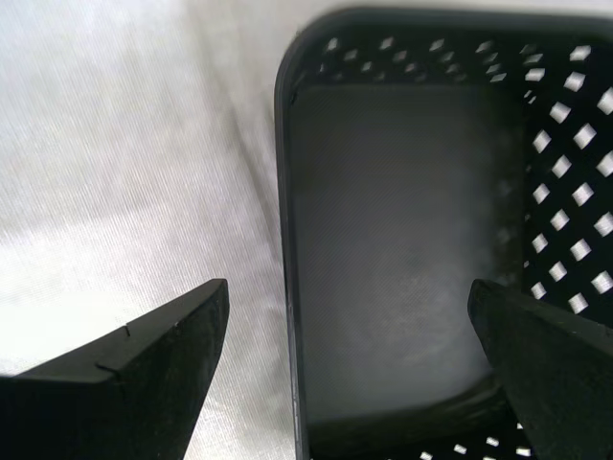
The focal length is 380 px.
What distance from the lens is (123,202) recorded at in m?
0.156

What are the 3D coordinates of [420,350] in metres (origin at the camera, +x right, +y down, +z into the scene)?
(0.057, 0.061, 0.190)

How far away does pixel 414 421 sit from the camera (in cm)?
19.1

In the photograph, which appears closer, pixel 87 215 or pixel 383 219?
pixel 87 215

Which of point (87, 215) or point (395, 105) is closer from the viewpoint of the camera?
point (87, 215)

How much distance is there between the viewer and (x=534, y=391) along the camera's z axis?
78 mm

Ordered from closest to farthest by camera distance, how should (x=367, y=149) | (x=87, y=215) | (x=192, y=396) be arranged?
(x=192, y=396) → (x=87, y=215) → (x=367, y=149)

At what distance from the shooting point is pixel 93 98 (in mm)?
151

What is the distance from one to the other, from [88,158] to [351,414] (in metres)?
0.168

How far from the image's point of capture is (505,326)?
0.286ft

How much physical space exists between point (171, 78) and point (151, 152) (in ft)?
0.107

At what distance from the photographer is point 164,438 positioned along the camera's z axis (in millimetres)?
70

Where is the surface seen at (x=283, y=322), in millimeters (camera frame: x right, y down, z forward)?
(-12, 42, 173)

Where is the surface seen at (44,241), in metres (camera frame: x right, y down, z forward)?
(-0.108, 0.004, 0.151)

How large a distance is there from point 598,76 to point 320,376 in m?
0.176

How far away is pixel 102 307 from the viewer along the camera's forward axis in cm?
15.6

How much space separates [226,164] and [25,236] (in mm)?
86

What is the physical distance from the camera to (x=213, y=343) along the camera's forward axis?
3.62 inches

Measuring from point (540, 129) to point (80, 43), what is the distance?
210mm

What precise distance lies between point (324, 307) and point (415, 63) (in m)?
0.115

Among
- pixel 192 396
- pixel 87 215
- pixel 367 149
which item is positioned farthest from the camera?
pixel 367 149

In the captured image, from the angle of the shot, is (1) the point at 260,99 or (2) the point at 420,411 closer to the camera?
(1) the point at 260,99

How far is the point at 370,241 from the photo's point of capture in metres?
0.182
